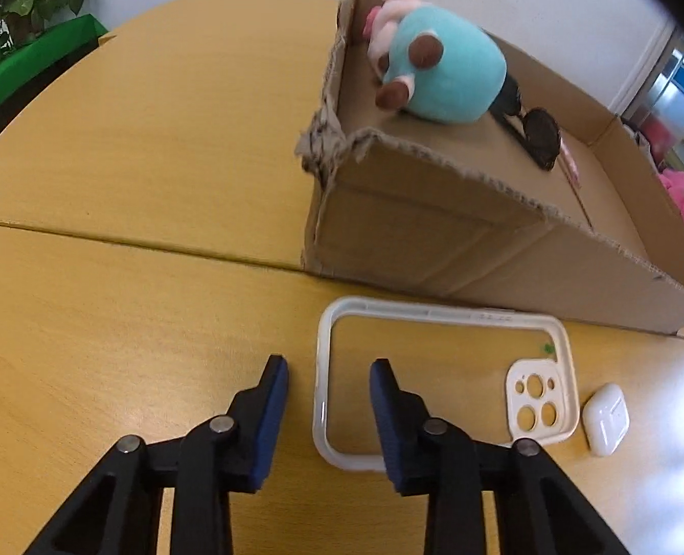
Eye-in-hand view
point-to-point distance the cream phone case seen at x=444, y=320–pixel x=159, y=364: 137 millimeters.
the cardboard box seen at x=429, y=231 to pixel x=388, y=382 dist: 51 millimeters.
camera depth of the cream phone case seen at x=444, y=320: 153 millimeters.
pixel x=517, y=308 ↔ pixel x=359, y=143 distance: 138 millimeters.
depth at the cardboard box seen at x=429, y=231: 98 millimeters.
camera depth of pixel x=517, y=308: 157 millimeters.
